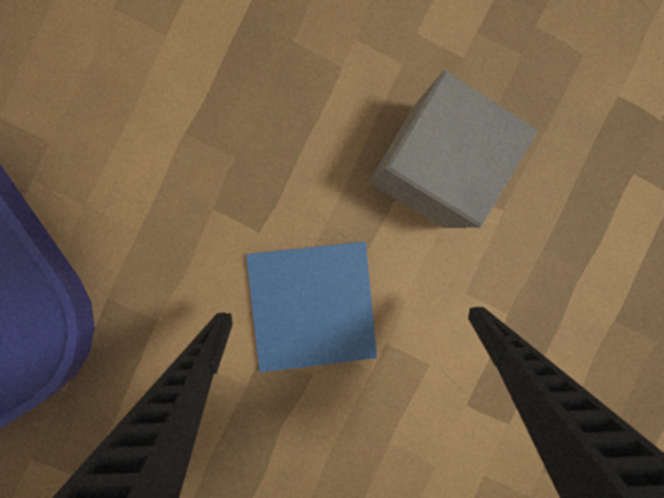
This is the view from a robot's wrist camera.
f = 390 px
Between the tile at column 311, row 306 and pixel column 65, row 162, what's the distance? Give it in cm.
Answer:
About 13.0cm.
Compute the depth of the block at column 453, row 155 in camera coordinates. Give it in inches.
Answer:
About 5.6in.
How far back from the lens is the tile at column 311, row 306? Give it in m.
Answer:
About 0.181m.
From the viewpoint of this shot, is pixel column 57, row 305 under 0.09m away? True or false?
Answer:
False.
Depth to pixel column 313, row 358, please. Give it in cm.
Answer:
About 18.2cm.
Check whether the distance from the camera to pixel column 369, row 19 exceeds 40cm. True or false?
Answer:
False.
